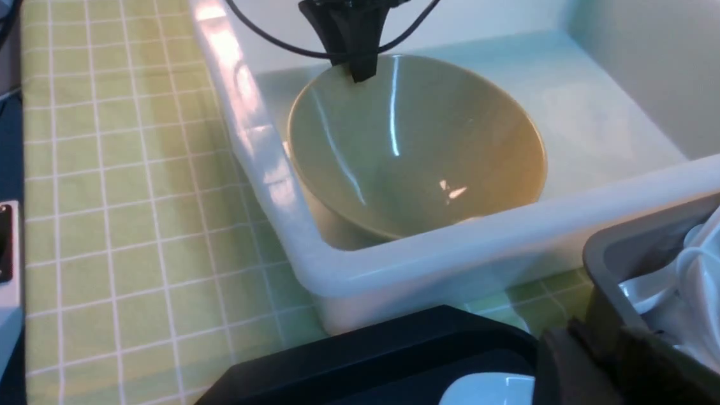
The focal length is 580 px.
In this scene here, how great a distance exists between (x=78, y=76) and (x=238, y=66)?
26.4cm

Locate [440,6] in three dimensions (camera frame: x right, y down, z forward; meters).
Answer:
(0.095, -0.229, 0.683)

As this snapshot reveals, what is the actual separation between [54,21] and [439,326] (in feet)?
1.875

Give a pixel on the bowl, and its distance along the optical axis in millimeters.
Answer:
(423, 156), 573 millimeters

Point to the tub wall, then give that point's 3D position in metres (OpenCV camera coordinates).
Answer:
(411,257), at (0.032, 0.035, 0.358)

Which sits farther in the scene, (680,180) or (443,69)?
(443,69)

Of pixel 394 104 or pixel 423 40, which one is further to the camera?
pixel 423 40

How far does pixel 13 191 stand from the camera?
0.860m

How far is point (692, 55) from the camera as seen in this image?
60.6 centimetres

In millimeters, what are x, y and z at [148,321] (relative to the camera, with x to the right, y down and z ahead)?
(-165, 93, 459)

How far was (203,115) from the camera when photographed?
61.1cm

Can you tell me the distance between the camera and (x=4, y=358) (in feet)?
1.569

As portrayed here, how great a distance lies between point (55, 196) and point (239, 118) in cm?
21.6

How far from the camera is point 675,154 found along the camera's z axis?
0.639m

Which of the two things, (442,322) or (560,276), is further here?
(560,276)

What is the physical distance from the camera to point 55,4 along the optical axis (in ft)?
2.350

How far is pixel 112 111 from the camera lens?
0.602m

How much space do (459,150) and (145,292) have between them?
308 millimetres

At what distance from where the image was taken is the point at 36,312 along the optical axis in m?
0.454
